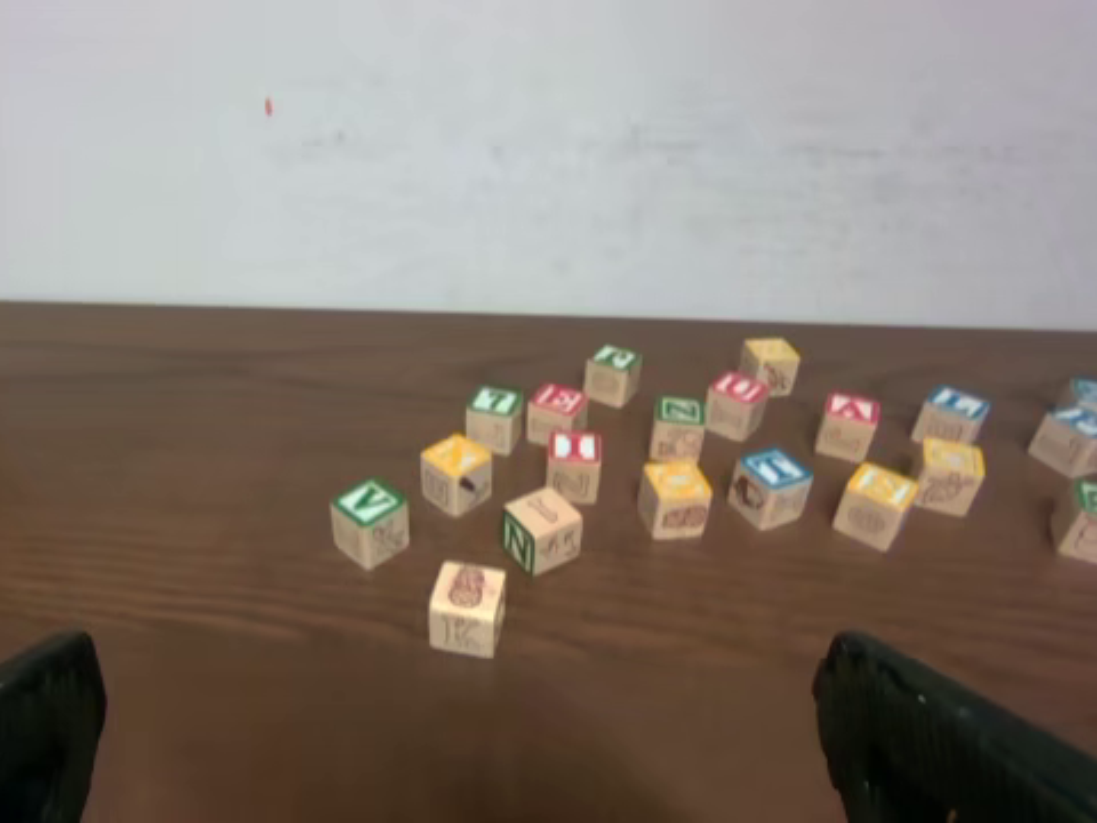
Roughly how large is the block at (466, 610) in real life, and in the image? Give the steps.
Actual size ~ 3.9 cm
Endpoints: (459, 651), (474, 566)
Size in the image = sqrt((474 - 459)**2 + (651 - 566)**2) = 86 px
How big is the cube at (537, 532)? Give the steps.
Actual size ~ 4.4 cm
Endpoints: (503, 547), (579, 515)
Size in the image = sqrt((579 - 503)**2 + (547 - 515)**2) = 82 px
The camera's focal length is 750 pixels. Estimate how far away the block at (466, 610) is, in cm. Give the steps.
Distance = focal length * actual size / size in the image = 750 * 3.9 / 86 = 34.0 cm
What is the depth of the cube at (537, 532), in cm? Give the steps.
Distance = focal length * actual size / size in the image = 750 * 4.4 / 82 = 40.2 cm
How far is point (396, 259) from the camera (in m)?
0.626
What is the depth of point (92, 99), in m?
0.578
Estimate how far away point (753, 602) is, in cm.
37.0
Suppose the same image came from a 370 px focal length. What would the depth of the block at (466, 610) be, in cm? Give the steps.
Distance = focal length * actual size / size in the image = 370 * 3.9 / 86 = 16.8 cm
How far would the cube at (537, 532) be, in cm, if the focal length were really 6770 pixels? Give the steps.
Distance = focal length * actual size / size in the image = 6770 * 4.4 / 82 = 363.3 cm
